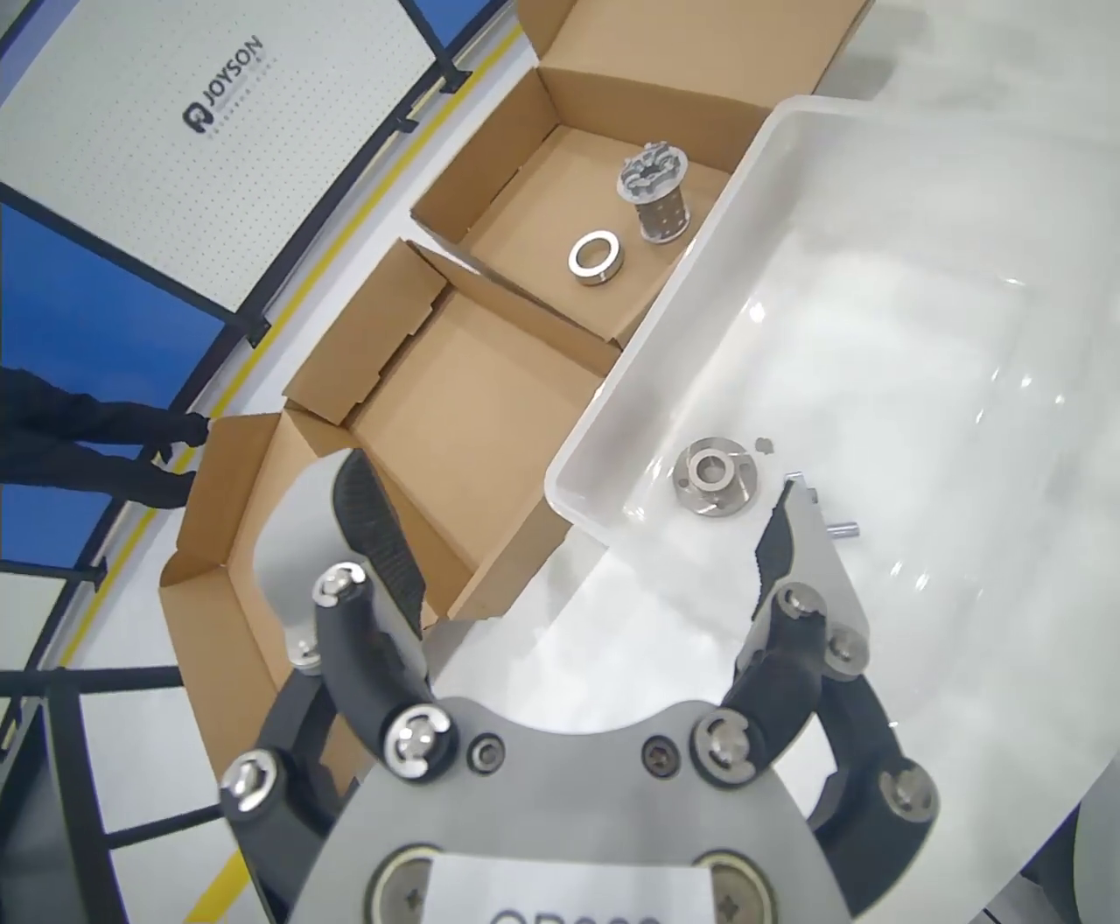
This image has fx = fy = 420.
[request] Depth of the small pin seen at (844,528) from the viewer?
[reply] Approx. 25.1 cm.
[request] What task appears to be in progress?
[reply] Sorting metal parts between containers.
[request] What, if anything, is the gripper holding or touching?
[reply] The gripper does not appear to be holding anything, as its fingers are open and the space between them is empty.
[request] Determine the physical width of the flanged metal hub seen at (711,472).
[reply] Approx. 5.6 cm.
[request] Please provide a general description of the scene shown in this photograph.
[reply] A two-fingered robotic gripper is positioned above a pale surface that holds open brown cardboard boxes and a translucent white plastic bin. Metal parts are visible in the bin and in one of the boxes. In the background are a white perforated panel bearing the name JOYSON, blue areas, a yellow floor line and the dark-clothed legs of a person.
